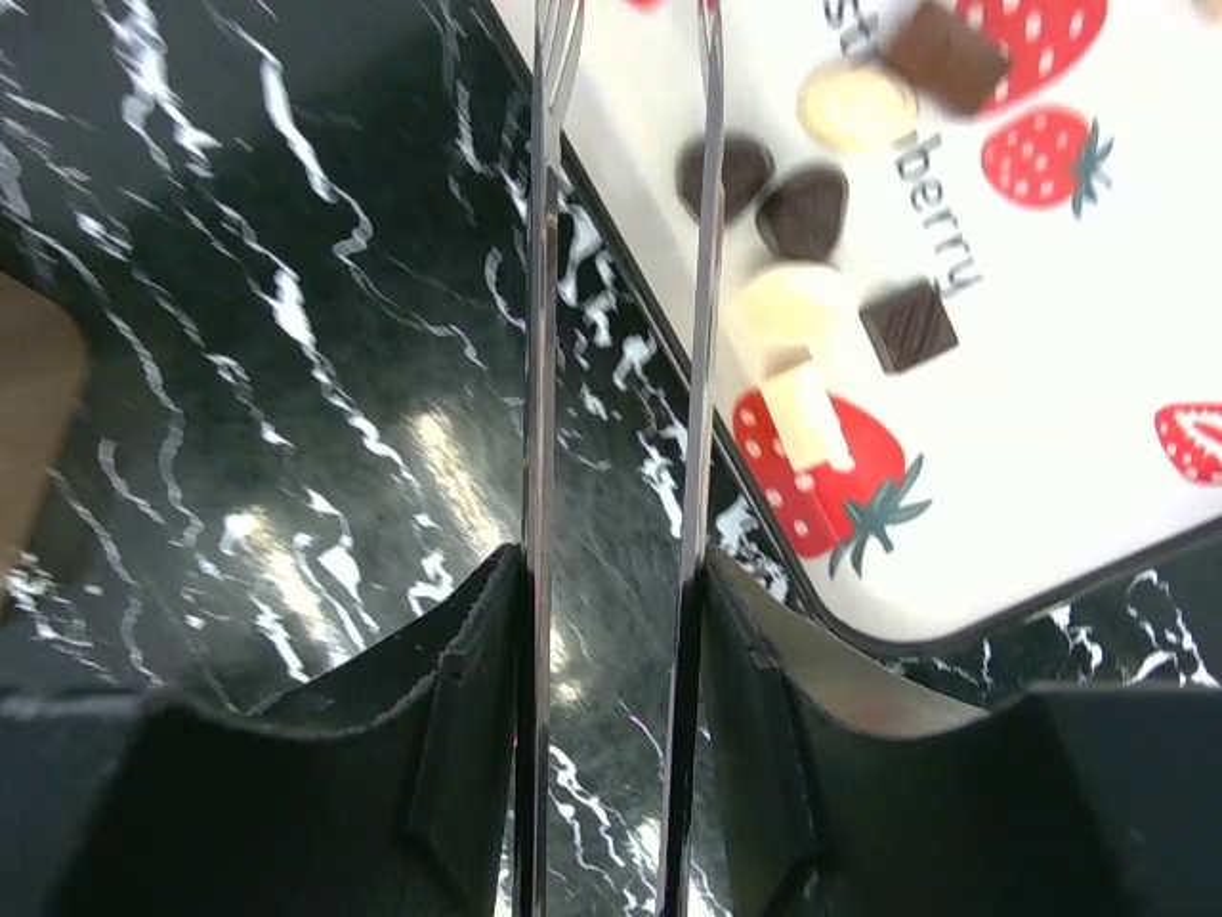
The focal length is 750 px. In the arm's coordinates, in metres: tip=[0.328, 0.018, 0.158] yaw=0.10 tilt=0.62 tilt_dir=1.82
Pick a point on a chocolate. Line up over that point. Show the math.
Chocolate: at (905, 323)
Spot straight below the gripper: (653, 418)
Error right in the image ≈ 0.088 m
Error up in the image ≈ 0.037 m
Image right, in the arm's axes = (cos(yaw), sin(yaw)) = (cos(0.10), sin(0.10)) = (0.995, 0.100)
Image up, in the arm's axes = (-sin(yaw), cos(yaw)) = (-0.100, 0.995)
Move = error right * image right + error up * image up = 0.088 * (0.995, 0.100) + 0.037 * (-0.100, 0.995) = (0.084, 0.046) m
Goal = tip + move = (0.328, 0.018) + (0.084, 0.046) = (0.412, 0.064) m
Length of the move = sqrt(0.084^2 + 0.046^2) = 0.096 m
Lined up before moving (within 0.02 m)? 0.096 >= 0.02, so no
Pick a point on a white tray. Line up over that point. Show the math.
White tray: at (1089, 319)
Spot straight below the gripper: (653, 418)
Error right in the image ≈ 0.156 m
Error up in the image ≈ 0.038 m
Image right, in the arm's axes = (cos(yaw), sin(yaw)) = (cos(0.10), sin(0.10)) = (0.995, 0.100)
Image up, in the arm's axes = (-sin(yaw), cos(yaw)) = (-0.100, 0.995)
Move = error right * image right + error up * image up = 0.156 * (0.995, 0.100) + 0.038 * (-0.100, 0.995) = (0.151, 0.053) m
Goal = tip + move = (0.328, 0.018) + (0.151, 0.053) = (0.479, 0.071) m
Length of the move = sqrt(0.151^2 + 0.053^2) = 0.160 m
Lined up before moving (within 0.02 m)? 0.160 >= 0.02, so no
